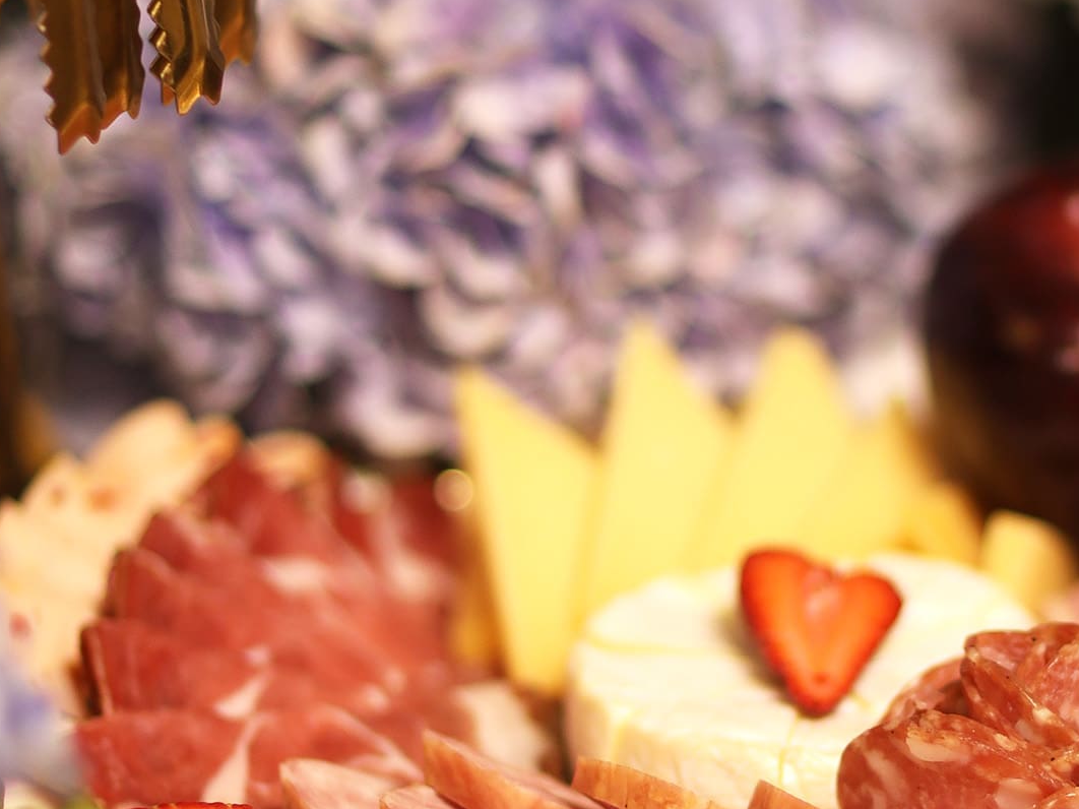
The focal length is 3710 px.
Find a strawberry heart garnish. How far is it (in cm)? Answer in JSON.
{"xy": [814, 623], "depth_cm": 68.6}
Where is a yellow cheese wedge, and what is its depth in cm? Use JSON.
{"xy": [528, 521], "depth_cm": 76.4}
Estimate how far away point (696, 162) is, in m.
0.828
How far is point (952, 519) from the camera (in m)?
0.789
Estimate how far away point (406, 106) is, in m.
0.798
